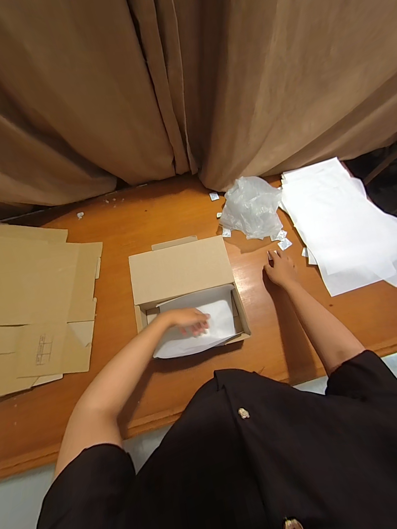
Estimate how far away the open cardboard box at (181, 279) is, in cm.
55.5
